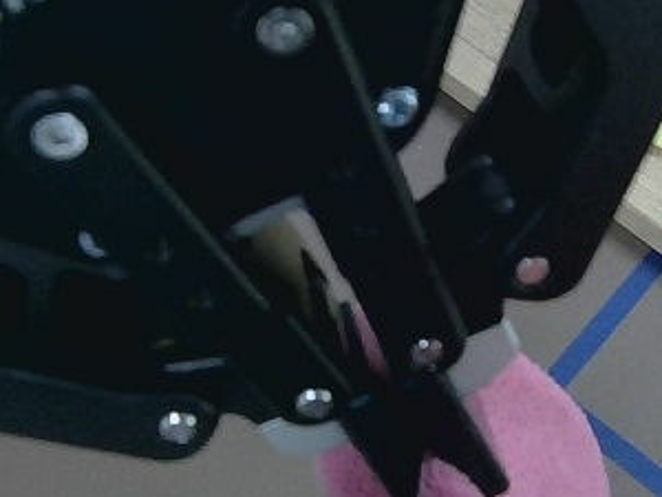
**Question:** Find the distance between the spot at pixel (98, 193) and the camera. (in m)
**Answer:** About 0.105 meters from the camera.

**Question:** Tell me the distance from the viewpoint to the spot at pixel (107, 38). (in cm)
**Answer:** The depth is 9.3 centimeters.

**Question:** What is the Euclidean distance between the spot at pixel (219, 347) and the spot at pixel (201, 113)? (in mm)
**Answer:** It's about 40 millimeters.

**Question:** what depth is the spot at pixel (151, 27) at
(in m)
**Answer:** Roughly 0.093 meters from the viewpoint.

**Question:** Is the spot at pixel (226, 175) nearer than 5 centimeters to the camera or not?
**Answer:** no

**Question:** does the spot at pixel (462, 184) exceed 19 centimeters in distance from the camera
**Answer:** no

